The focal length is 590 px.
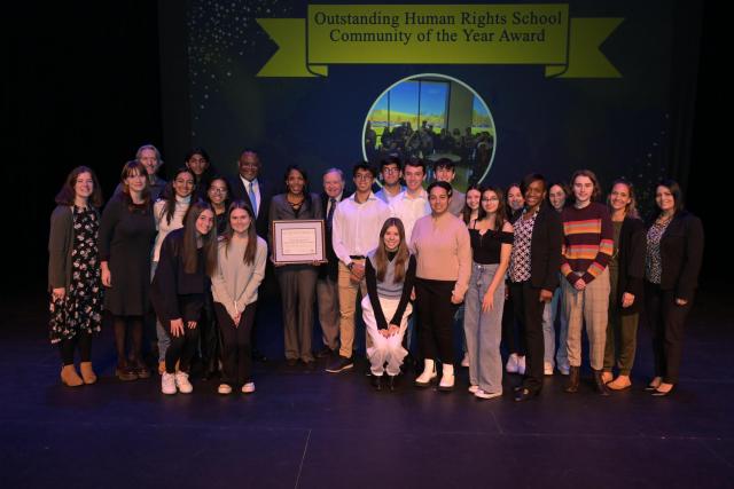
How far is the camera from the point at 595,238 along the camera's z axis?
4148mm

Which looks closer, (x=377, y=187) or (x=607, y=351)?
(x=607, y=351)

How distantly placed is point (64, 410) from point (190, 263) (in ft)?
4.17

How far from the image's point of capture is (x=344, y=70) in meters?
7.33

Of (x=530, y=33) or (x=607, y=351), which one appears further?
(x=530, y=33)

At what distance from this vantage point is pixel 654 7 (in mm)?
7094

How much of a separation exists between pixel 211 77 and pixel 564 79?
4.35 metres

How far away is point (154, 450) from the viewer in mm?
3383

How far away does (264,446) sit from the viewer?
3445mm

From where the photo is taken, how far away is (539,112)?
7297mm

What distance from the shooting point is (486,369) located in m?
4.21

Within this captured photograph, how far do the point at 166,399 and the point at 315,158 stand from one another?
13.2 ft

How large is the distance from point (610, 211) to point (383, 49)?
12.8 ft

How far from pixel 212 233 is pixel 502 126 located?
443cm

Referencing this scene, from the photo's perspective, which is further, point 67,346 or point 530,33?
point 530,33

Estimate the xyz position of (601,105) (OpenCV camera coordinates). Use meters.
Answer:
(2.88, -1.70, 7.26)

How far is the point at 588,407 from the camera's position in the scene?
406 cm

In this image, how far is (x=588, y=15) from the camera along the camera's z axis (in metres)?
7.11

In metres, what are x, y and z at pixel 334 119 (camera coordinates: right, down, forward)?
(-0.41, -1.57, 7.41)

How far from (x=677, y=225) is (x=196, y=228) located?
3386mm

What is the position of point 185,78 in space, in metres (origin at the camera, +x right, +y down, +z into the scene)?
(-2.26, -2.06, 7.34)
